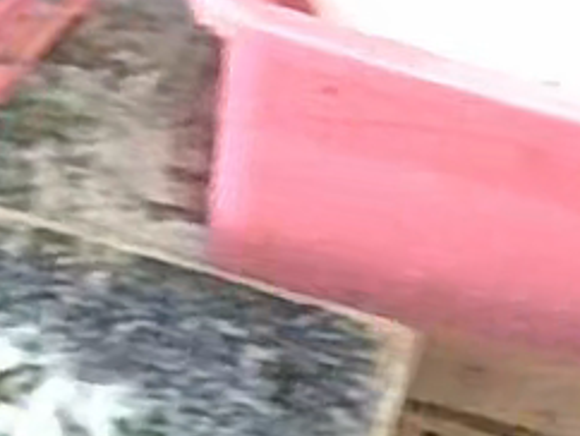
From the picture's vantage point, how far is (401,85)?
0.513 metres

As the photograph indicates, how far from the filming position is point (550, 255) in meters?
0.550

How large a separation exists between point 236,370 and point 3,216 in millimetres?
108

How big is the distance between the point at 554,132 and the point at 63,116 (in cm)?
26.6

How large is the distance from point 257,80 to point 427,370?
0.397 ft

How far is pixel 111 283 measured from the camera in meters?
0.527

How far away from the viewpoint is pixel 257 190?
1.848 ft

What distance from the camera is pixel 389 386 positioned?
507 mm

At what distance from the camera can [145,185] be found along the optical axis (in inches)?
25.92

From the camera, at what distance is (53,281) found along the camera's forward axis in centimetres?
52.4

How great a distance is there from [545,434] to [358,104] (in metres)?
0.136

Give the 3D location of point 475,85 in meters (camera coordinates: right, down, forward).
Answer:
(0.063, -0.045, 0.505)

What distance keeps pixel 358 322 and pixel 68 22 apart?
0.286m

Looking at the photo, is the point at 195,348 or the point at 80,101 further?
the point at 80,101

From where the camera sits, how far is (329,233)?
567 millimetres

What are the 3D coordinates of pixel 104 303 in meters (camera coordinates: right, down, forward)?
(-0.067, 0.031, 0.522)

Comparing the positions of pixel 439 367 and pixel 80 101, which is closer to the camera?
pixel 439 367

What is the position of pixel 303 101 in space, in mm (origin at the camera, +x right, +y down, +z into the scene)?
(4, -41, 525)

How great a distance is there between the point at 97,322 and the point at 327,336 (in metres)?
0.082

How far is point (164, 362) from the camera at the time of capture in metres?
0.510
